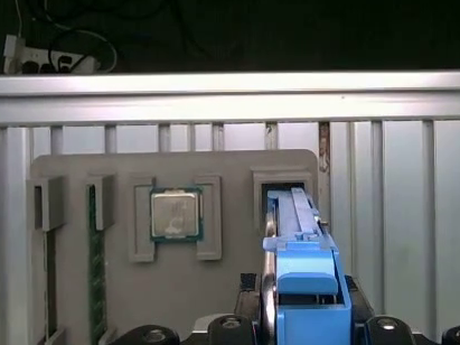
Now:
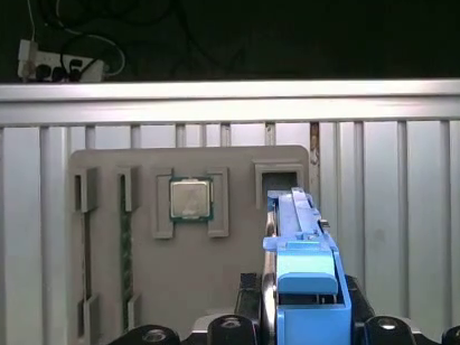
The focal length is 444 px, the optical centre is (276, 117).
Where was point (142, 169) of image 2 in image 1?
[118, 178]
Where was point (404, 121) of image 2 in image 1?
[430, 121]
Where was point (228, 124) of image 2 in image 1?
[221, 125]
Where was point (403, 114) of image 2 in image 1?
[429, 113]
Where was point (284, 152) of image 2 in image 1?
[289, 158]
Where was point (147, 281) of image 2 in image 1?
[123, 312]
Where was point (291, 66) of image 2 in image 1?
[292, 63]
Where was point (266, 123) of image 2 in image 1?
[267, 123]
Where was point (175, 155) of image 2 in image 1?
[157, 161]
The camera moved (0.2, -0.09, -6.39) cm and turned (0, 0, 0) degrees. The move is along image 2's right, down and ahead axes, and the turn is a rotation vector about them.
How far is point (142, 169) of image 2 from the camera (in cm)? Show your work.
In image 1: (118, 178)
Lens distortion: small
Without the rotation = (118, 178) rotated by (0, 0, 0) degrees = (118, 178)
Shift in x = 118 - 142 = -24 px
Pixels from centre = 118 - 276 = -158 px
Depth = (focal length * move right - pixels from centre * move ahead) / shift = (444 * 0.2 - (-158) * (-6.39)) / (-24) = (88.8 - 1009.62) / (-24) = -920.82 / (-24) = 38.4 cm
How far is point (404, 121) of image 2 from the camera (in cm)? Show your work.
In image 1: (430, 121)
Lens distortion: small
Without the rotation = (430, 121) rotated by (0, 0, 0) degrees = (430, 121)
Shift in x = 430 - 404 = 26 px
Pixels from centre = 430 - 276 = 154 px
Depth = (focal length * move right - pixels from centre * move ahead) / shift = (444 * 0.2 - 154 * (-6.39)) / 26 = (88.8 - (-984.06)) / 26 = 1072.86 / 26 = 41.3 cm
